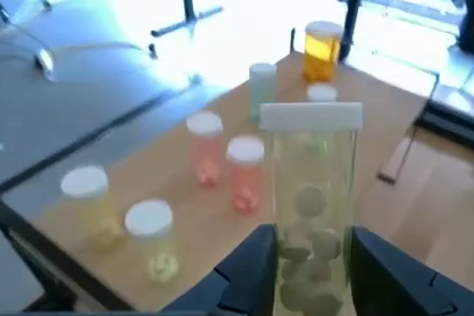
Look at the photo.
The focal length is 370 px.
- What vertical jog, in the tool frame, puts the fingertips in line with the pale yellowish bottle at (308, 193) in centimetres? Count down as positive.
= -1.9
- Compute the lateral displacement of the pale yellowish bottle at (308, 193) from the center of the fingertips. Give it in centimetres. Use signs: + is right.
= -0.2
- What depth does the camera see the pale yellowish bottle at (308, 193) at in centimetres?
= 10.0
